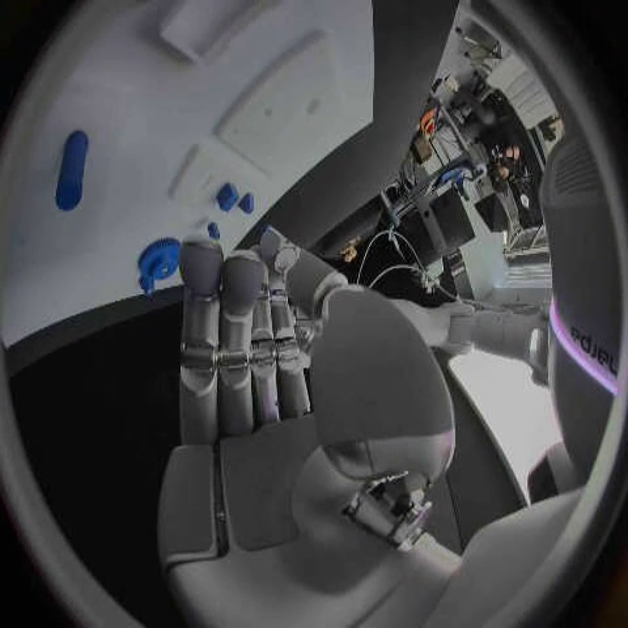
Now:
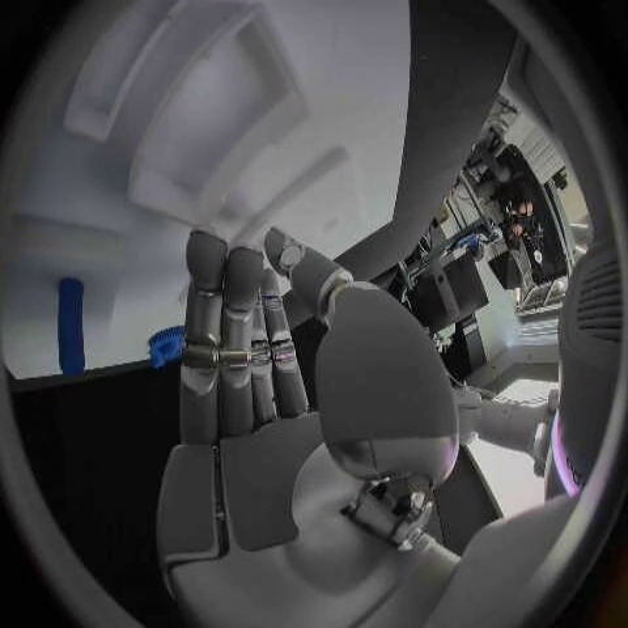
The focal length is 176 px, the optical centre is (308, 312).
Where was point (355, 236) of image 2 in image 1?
[337, 133]
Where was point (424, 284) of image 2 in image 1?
[411, 222]
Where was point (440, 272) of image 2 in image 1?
[425, 207]
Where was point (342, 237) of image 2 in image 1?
[324, 130]
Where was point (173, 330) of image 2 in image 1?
[165, 241]
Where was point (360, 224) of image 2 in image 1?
[341, 118]
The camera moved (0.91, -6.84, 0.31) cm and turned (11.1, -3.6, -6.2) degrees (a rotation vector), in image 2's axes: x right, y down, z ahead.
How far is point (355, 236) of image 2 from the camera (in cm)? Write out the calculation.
In image 1: (337, 133)
Lens distortion: too large to triangulate
Depth by eye: about 21.5 cm
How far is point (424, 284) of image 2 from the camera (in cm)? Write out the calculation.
In image 1: (411, 222)
Lens distortion: too large to triangulate
Depth by eye: about 105.4 cm
